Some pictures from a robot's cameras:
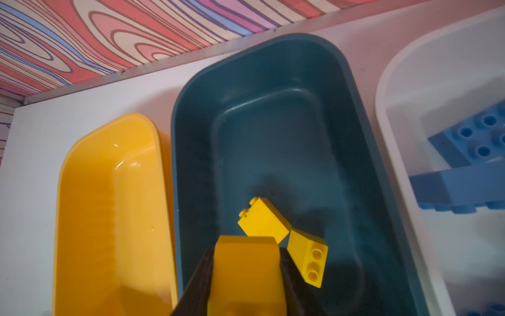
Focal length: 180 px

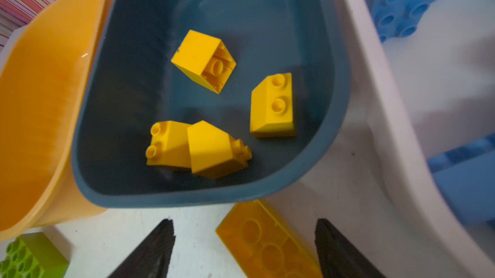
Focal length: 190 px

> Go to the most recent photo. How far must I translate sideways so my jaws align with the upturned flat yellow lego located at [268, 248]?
Looks like 1.6 centimetres right.
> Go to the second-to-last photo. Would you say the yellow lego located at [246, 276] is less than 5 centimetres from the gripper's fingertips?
yep
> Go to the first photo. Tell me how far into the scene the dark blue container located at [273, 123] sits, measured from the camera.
That's 21.0 centimetres.
